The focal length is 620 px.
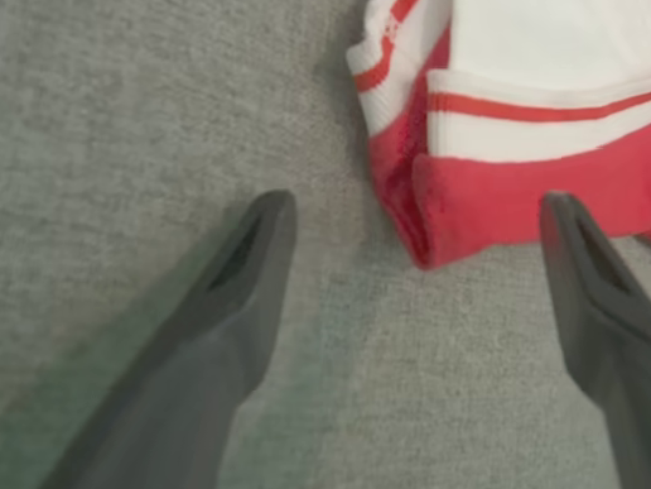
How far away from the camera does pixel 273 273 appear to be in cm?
9.4

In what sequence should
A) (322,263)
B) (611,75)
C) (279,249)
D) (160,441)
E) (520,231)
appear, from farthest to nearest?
(611,75), (520,231), (322,263), (279,249), (160,441)

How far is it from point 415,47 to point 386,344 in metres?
0.06

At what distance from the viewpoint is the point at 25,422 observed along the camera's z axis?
3.47 inches

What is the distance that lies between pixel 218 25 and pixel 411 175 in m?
0.05

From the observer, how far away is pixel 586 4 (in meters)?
0.15

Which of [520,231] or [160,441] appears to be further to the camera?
[520,231]

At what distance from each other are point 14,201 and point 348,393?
6.8cm

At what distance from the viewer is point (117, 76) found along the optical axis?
0.09 meters

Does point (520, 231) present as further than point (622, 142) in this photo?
No

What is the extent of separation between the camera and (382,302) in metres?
0.13

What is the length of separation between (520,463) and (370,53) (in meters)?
0.11

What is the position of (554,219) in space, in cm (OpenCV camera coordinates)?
(3.6, -0.4, 9.2)

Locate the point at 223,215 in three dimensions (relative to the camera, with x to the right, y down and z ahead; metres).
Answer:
(-0.016, -0.005, 0.104)

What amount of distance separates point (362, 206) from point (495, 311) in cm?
5.1

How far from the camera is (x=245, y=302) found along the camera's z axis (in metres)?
0.09

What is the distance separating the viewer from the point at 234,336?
0.278ft

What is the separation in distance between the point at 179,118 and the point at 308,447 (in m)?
0.06

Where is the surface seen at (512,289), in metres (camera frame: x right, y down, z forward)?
(0.048, 0.012, 0.157)

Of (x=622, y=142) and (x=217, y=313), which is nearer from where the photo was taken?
(x=217, y=313)

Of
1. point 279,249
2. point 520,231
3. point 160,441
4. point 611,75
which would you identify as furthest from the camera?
point 611,75

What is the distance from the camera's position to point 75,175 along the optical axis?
0.09 metres

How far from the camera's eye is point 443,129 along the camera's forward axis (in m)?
0.12
